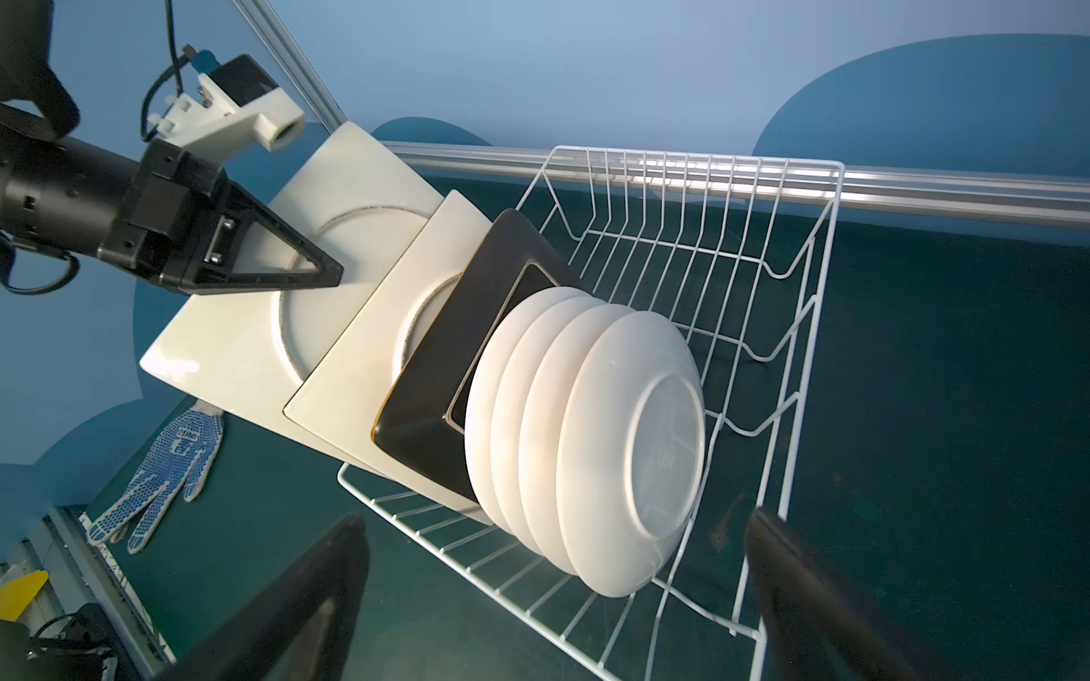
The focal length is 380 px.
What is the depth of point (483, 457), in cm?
26.1
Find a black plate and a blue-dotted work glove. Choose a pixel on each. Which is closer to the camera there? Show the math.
Black plate: pixel (516, 265), depth: about 30.8 cm
Blue-dotted work glove: pixel (176, 466), depth: about 54.1 cm
Depths: 30.8 < 54.1
Closer to the camera: black plate
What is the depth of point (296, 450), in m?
0.51
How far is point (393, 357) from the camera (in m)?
0.29
